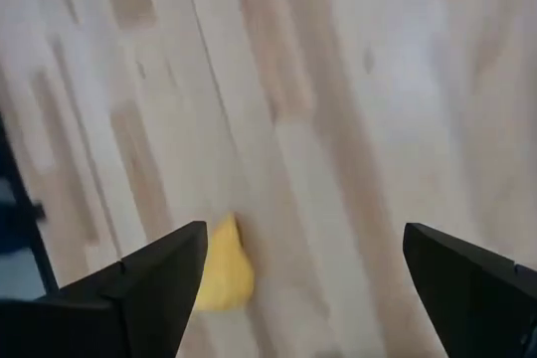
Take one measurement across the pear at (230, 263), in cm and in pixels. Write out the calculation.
True size ≈ 8.2 cm
Endpoints: (220, 310), (238, 227)
Size in pixels = sqrt((238 - 220)^2 + (310 - 227)^2) = 85 px
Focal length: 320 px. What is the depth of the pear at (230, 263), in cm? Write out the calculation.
Depth = focal length * true size / size in pixels = 320 * 8.2 / 85 = 30.9 cm
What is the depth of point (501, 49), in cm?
28.2
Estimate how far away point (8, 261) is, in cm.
40.8
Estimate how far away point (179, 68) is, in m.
0.345
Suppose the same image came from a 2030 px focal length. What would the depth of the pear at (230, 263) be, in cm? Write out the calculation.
Depth = focal length * true size / size in pixels = 2030 * 8.2 / 85 = 195.8 cm
